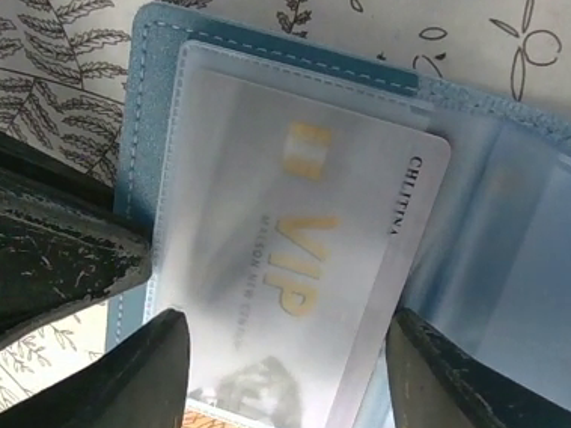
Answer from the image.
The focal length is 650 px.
Depth of pixel <92, 122> from the viewer? Tell me briefly.
=> Its depth is about 6.1 inches.
Depth of pixel <237, 321> from the viewer? Tell me briefly.
=> Its depth is about 5.9 inches.
Depth of pixel <547, 252> from the viewer? Tell me briefly.
=> Its depth is about 4.9 inches.
Depth of pixel <528, 41> from the viewer? Tell me briefly.
=> Its depth is about 4.8 inches.
